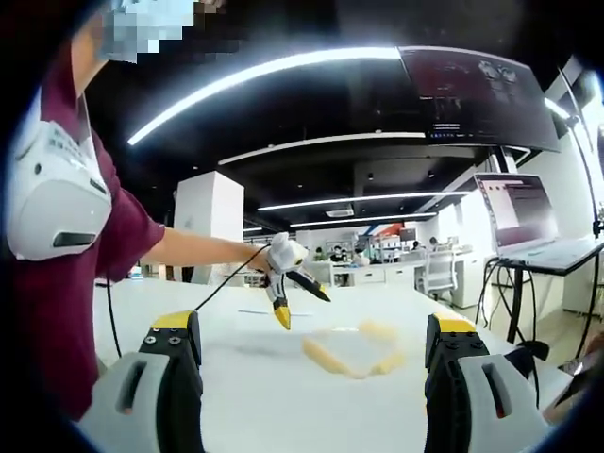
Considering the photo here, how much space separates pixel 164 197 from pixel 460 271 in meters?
6.33

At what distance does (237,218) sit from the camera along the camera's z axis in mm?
3789

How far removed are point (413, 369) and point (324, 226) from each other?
568.2 centimetres

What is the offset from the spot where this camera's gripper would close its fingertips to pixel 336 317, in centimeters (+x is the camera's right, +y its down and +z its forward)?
(6.2, 22.4, 47.1)

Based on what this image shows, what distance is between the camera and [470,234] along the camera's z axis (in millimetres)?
4516

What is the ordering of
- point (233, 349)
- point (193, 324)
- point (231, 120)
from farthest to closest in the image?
point (231, 120) → point (233, 349) → point (193, 324)

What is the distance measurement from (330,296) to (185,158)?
3.58m

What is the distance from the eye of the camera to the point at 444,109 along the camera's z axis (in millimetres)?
393

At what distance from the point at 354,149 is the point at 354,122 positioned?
675 mm

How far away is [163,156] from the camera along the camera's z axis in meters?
2.72

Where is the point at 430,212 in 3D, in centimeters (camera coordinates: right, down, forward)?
(381.2, -58.4, 569.1)

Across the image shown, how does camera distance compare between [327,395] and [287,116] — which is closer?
[327,395]

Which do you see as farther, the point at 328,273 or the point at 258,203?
the point at 258,203

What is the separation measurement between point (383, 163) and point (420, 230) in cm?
306.1

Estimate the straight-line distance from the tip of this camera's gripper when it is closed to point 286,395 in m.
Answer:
0.20

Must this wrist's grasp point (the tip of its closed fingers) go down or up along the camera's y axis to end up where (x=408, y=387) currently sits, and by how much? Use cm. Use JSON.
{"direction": "down", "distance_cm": 16.4}

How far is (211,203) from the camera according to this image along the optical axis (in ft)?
10.13

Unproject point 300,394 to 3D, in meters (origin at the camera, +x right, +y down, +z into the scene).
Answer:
(-0.018, 0.231, 0.210)

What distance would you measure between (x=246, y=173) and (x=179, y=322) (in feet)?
13.50

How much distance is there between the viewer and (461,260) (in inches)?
86.13

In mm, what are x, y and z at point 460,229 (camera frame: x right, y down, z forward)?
(4752, -31, 5222)

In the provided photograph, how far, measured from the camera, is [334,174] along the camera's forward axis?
13.551 feet

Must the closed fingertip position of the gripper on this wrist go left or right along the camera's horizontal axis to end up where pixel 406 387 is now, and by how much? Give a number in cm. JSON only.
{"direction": "right", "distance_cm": 11.9}

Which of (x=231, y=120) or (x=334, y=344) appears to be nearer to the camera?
(x=334, y=344)

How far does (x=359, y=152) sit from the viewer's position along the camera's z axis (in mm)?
3368

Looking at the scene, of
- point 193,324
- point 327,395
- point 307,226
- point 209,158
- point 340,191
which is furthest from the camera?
point 307,226

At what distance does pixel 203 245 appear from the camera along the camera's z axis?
0.38m
